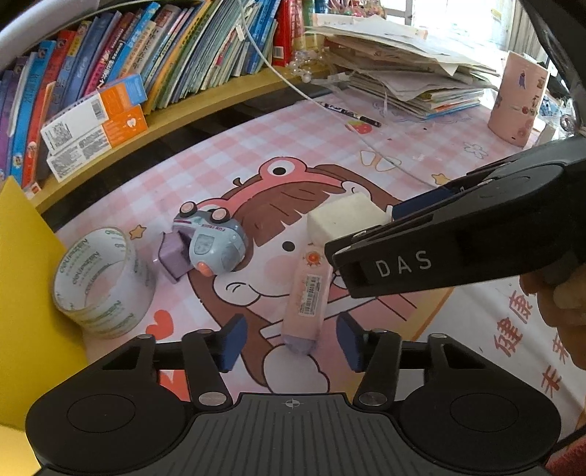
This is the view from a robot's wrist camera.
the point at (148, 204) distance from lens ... 26.4 centimeters.
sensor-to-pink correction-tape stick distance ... 17.1 centimeters.
